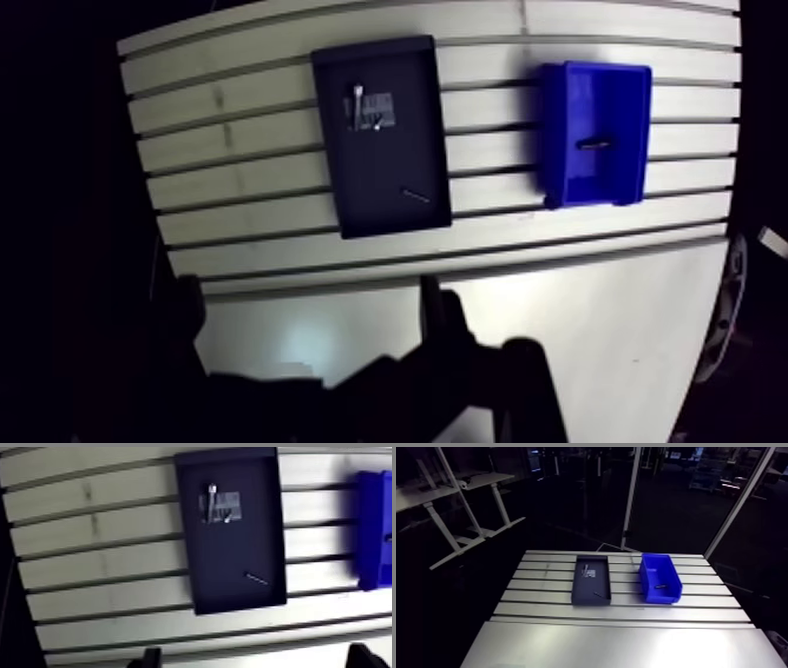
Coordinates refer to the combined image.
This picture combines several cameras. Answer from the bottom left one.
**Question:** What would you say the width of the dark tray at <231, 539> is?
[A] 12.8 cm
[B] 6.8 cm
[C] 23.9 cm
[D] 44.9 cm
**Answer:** A

